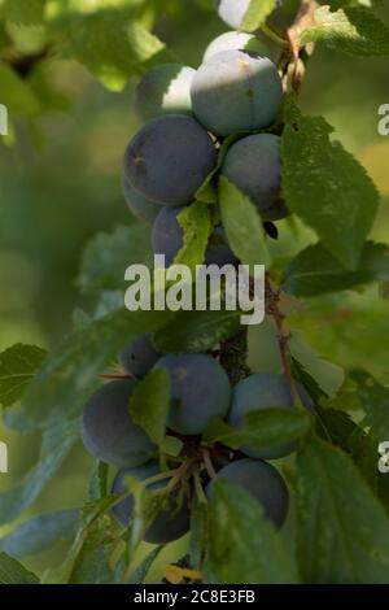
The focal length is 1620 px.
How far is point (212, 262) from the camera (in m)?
0.48
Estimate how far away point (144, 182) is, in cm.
47.7
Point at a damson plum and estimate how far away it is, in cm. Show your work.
Location: (170, 158)
Edge pixels: (138, 191), (202, 127)
Span in pixels = sqrt((202 - 138)^2 + (191 - 127)^2) = 91 px
Physical span ≈ 2.7 cm
Distance = focal length * physical span / span in pixels = 1620 * 2.7 / 91 = 48.1 cm
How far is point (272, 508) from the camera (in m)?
0.45
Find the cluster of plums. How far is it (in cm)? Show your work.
Location: (188, 426)
Edge pixels: (84, 408), (287, 454)
Span in pixels = sqrt((287 - 84)^2 + (454 - 408)^2) = 208 px
Physical span ≈ 5.9 cm
Distance = focal length * physical span / span in pixels = 1620 * 5.9 / 208 = 46.0 cm
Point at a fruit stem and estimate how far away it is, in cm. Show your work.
Location: (282, 335)
Edge pixels: (267, 275), (296, 402)
Span in pixels = sqrt((296 - 267)^2 + (402 - 275)^2) = 130 px
Physical span ≈ 3.8 cm
Distance = focal length * physical span / span in pixels = 1620 * 3.8 / 130 = 47.4 cm
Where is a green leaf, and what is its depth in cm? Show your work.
Location: (326, 186)
Edge pixels: (288, 100), (357, 268)
Span in pixels = sqrt((357 - 288)^2 + (268 - 100)^2) = 182 px
Physical span ≈ 5.0 cm
Distance = focal length * physical span / span in pixels = 1620 * 5.0 / 182 = 44.5 cm
